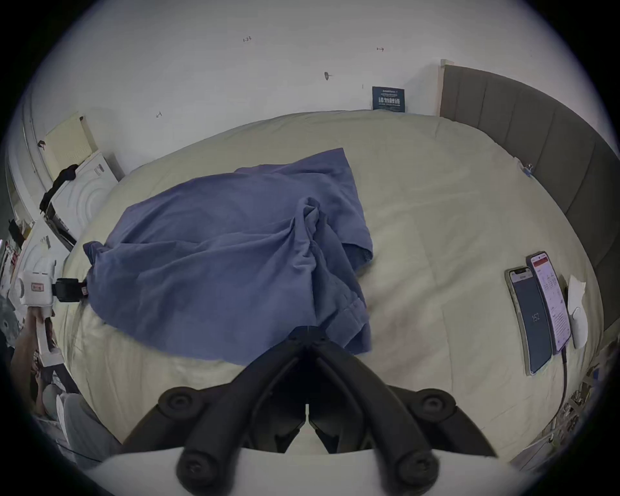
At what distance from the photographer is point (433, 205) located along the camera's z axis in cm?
22.4

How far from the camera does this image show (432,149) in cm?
32.5

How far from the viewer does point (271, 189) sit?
259 mm

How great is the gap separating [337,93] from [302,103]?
0.18 meters

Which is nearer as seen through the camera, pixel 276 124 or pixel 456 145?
pixel 456 145

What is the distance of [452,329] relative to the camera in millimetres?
134

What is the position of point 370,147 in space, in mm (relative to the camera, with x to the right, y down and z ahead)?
(134, -225, 355)

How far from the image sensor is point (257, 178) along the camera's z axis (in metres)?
0.28

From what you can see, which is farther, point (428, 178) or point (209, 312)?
point (428, 178)

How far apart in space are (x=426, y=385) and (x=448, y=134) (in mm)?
631

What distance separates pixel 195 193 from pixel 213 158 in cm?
24.5

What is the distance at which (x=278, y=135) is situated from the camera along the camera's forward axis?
0.49m

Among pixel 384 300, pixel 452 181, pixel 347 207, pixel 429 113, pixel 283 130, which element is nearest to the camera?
pixel 384 300

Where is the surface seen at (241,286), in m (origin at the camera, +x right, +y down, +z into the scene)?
(-0.069, 0.038, 0.174)

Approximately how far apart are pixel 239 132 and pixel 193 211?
58.1 cm

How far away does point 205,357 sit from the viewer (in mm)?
146

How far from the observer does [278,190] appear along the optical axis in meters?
0.26

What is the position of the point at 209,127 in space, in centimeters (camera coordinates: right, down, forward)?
(-55.9, -67.4, 77.5)

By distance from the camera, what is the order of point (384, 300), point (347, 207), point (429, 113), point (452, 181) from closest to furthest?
point (384, 300)
point (347, 207)
point (452, 181)
point (429, 113)

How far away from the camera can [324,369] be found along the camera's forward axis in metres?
0.07

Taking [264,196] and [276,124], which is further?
[276,124]

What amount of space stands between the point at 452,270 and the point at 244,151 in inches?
20.74

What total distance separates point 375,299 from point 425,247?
0.09m
